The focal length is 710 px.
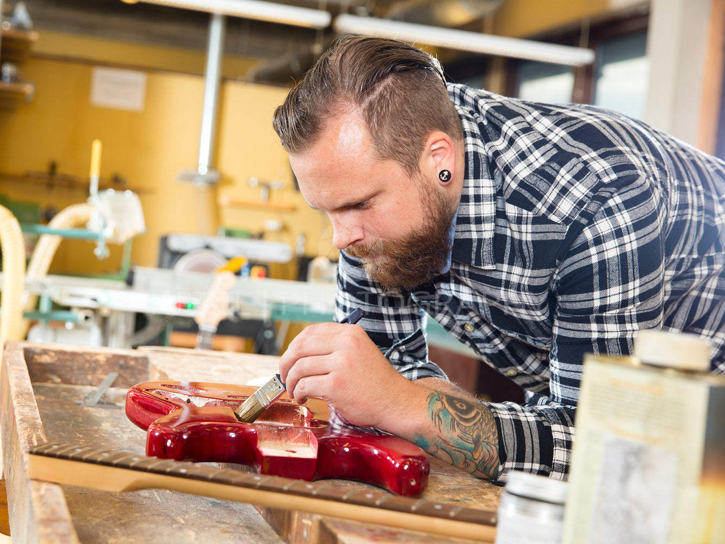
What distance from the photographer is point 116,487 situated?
1.93 ft

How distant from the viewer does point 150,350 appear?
1.39m

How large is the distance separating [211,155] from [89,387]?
4303 millimetres

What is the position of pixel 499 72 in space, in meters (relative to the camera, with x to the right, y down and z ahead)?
(1.12, -1.63, 5.84)

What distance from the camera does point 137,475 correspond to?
581mm

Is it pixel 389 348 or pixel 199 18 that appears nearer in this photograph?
pixel 389 348

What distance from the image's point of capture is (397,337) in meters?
1.22

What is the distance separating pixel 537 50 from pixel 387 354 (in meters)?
3.78

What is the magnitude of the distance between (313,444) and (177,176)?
15.9 feet

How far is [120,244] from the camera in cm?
525

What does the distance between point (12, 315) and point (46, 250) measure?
0.75 m

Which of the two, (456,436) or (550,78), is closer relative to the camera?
(456,436)

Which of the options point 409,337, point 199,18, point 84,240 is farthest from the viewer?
point 199,18

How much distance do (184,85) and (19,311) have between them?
11.0 ft

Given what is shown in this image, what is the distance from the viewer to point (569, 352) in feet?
2.91

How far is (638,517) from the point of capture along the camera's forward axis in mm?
385

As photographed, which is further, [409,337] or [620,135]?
[409,337]

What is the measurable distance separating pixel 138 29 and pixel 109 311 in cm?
395

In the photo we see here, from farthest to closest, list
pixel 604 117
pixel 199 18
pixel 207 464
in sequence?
pixel 199 18
pixel 604 117
pixel 207 464

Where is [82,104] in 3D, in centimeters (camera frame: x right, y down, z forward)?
(-202, -121, 511)

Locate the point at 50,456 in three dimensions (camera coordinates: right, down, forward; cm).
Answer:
(-26, 15, 58)

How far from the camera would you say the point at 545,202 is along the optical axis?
91 cm

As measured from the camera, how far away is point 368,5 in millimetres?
5724
